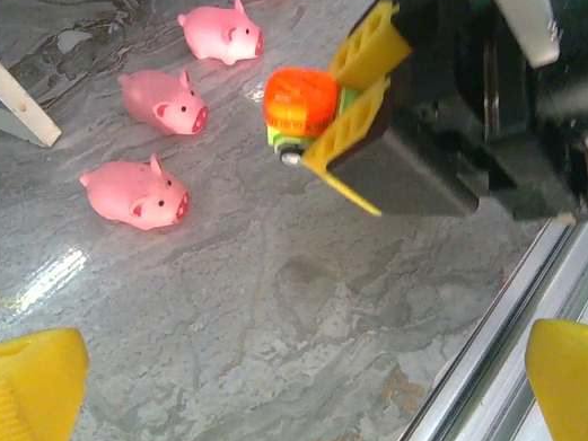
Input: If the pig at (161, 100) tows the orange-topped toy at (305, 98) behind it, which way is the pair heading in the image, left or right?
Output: left
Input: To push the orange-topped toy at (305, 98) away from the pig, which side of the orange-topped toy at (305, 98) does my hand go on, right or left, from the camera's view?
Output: left
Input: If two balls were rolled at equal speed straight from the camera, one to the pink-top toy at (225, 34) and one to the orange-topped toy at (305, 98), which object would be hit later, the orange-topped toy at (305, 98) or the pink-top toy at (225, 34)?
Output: the pink-top toy
